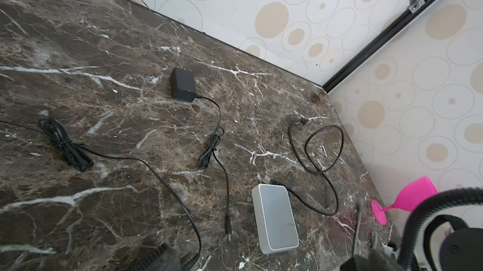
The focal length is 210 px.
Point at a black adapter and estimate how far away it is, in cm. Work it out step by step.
Location: (183, 78)
Edges: (171, 86), (195, 84)
Apparent size = sqrt((195 - 171)^2 + (86 - 84)^2) = 24 px
True size: about 4.0 cm
Distance = focal length * true size / apparent size = 210 * 4.0 / 24 = 35.0 cm
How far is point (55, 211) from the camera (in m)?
0.210
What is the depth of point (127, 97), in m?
0.316
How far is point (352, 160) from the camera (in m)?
0.732
